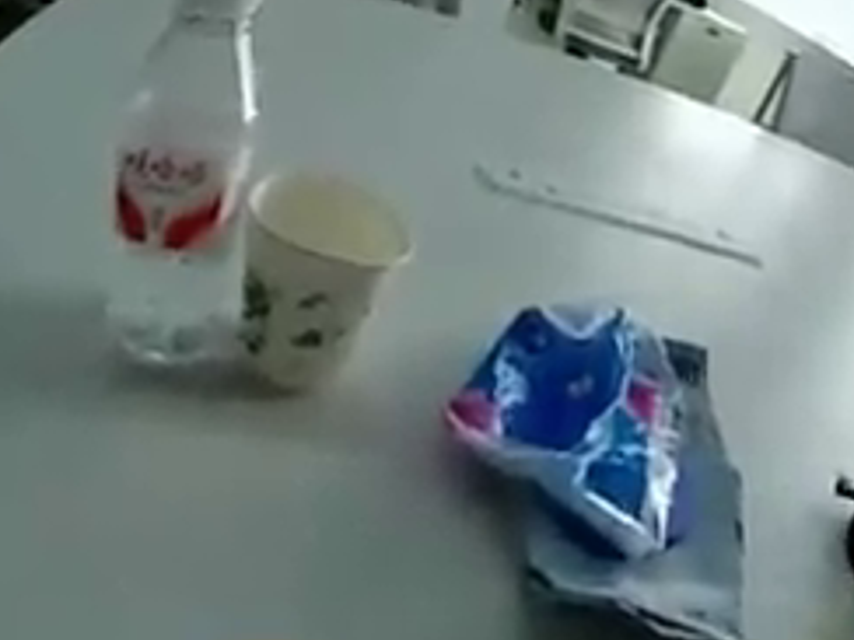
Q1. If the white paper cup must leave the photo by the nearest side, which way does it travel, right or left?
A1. left

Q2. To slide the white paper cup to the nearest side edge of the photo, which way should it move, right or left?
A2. left

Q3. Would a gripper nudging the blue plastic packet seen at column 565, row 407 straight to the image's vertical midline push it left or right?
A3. left

